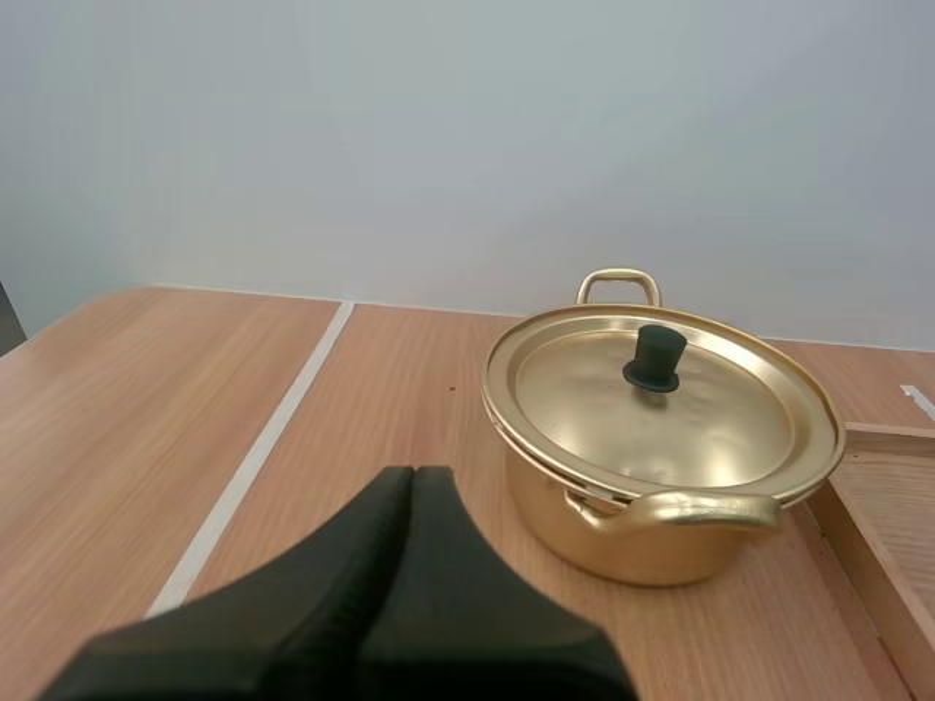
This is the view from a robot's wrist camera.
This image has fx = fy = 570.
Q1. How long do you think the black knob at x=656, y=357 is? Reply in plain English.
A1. Around 3.2 cm long.

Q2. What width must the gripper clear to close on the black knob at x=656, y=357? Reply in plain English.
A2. I'd estimate 2.1 cm.

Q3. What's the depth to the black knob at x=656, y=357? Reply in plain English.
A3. Maybe 26.8 cm.

